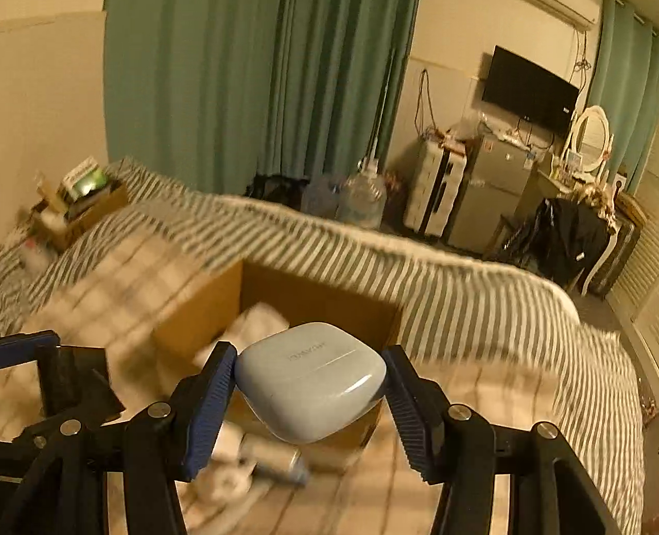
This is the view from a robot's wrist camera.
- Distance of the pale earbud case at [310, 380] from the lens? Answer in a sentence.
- It's about 9.4 centimetres away.
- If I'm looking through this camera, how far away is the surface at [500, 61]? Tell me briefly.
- Maybe 159.1 centimetres.
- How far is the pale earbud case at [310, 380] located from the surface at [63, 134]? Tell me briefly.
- 92.7 centimetres
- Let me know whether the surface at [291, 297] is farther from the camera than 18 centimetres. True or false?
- true
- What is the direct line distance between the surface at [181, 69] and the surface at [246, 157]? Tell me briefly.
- Just about 102.4 centimetres.
